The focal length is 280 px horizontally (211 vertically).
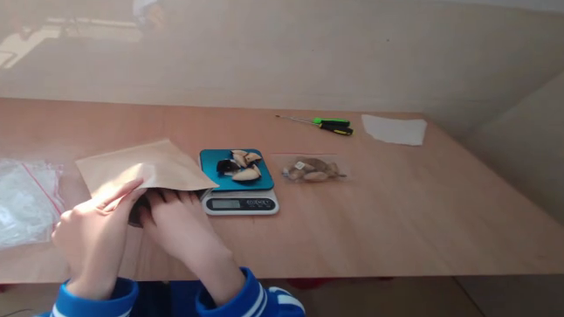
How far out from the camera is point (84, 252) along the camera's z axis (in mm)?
231

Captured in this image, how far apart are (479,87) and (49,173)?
105.5cm

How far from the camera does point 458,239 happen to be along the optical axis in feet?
2.00

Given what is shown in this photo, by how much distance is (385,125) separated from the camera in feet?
2.77

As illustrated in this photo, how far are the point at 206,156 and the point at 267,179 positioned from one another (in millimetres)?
132

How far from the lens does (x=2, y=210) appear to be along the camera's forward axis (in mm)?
336

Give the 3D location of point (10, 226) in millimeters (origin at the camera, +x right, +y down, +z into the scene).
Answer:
(-383, 137, 329)

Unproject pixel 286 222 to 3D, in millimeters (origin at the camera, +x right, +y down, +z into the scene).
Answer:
(-1, 143, 520)

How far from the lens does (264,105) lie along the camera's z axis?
756 mm

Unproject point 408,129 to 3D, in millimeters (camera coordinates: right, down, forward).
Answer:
(314, -109, 855)

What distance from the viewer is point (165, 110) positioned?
0.65 metres

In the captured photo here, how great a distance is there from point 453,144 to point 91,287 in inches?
34.42

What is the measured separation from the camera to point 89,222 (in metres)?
0.24

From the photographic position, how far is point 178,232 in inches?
11.57

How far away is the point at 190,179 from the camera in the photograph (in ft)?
1.21

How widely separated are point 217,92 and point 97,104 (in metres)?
0.31

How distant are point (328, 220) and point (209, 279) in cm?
30.4
